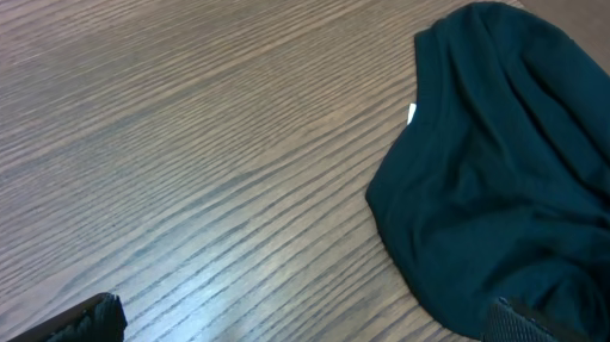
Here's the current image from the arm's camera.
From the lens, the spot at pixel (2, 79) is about 288 mm away.
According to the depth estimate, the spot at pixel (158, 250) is 250 mm from the camera.
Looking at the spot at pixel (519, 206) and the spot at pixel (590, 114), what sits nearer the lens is the spot at pixel (519, 206).
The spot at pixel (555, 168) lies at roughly 293 mm from the camera.
